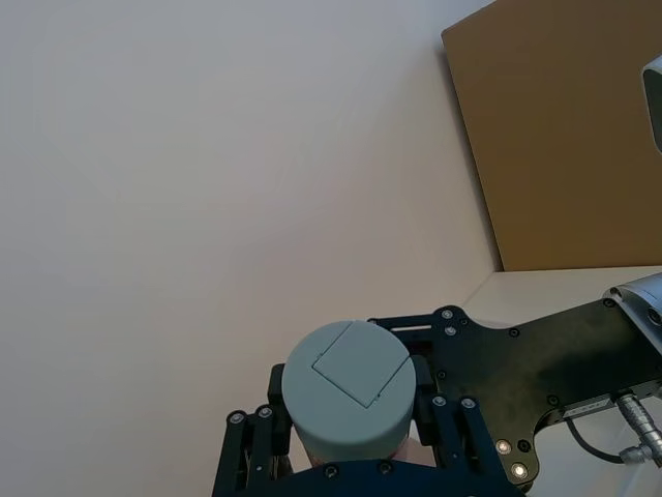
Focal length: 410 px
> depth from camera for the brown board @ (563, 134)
70.2 cm
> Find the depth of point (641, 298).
19.4 cm
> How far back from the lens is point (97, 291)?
38.0 cm
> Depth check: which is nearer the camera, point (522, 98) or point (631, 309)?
Point (631, 309)
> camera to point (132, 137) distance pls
41.3 cm
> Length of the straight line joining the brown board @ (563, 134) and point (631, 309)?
60.5 cm
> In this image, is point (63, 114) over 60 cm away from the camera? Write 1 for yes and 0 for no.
0
